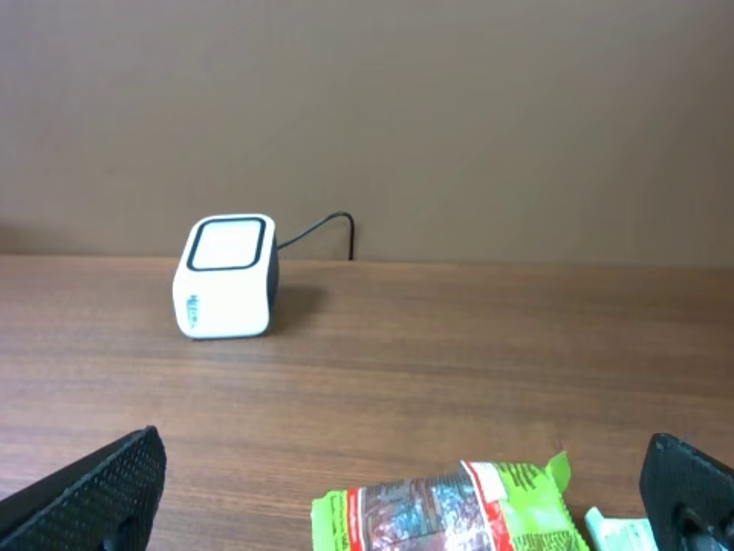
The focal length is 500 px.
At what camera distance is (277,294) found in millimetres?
572

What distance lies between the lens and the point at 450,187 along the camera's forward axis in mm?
587

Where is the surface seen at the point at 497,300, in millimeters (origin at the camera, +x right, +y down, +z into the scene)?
(142, 27, 527)

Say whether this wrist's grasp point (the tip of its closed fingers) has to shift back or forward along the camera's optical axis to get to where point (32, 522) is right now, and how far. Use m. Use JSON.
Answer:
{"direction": "back", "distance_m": 0.029}

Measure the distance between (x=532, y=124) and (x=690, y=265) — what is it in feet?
0.866

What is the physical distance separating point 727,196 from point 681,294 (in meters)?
0.131

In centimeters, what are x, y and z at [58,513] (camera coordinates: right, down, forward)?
(-4.2, 3.2, 7.0)

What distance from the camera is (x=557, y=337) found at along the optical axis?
0.455 meters

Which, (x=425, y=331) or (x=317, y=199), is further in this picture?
(x=317, y=199)

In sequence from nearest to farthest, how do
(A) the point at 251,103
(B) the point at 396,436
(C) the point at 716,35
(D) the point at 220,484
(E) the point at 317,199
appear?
(D) the point at 220,484, (B) the point at 396,436, (C) the point at 716,35, (A) the point at 251,103, (E) the point at 317,199

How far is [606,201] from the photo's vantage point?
1.833 ft

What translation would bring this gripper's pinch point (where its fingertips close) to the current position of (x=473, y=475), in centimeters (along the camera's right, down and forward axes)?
(4.9, 6.9, 16.0)

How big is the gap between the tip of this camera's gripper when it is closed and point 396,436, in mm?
275

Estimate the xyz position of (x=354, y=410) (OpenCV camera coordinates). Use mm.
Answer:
(-9, 105, 386)

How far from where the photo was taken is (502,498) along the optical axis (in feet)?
0.783

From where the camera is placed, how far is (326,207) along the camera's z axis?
0.629 metres

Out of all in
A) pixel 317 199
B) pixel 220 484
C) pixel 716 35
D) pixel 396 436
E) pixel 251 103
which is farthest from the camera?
pixel 317 199

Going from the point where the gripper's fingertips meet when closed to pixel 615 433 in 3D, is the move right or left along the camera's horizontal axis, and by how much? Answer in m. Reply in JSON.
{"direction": "right", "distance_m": 0.171}

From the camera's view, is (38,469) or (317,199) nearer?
(38,469)

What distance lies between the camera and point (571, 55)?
497 millimetres

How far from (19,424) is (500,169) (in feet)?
1.683

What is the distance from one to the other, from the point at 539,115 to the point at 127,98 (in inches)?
18.96

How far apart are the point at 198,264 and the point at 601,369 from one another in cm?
38.3

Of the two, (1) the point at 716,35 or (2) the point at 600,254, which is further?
(2) the point at 600,254

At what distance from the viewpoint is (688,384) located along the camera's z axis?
0.381 m

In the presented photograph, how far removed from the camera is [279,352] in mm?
464

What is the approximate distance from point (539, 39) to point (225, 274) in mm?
394
